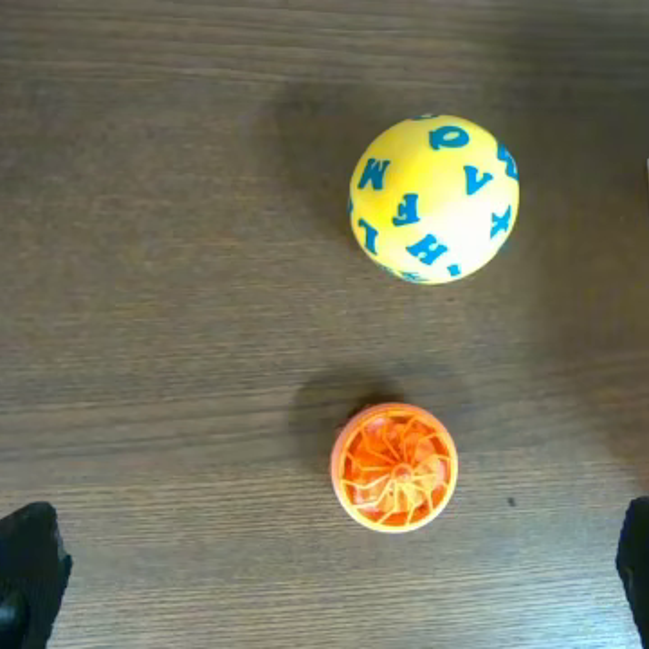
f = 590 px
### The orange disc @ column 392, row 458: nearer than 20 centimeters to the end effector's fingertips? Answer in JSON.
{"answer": true}

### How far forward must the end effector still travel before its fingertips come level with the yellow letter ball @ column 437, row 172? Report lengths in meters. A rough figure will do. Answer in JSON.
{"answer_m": 0.14}

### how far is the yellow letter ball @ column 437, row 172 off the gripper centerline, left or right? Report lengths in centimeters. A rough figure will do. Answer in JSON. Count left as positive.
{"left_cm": -3}

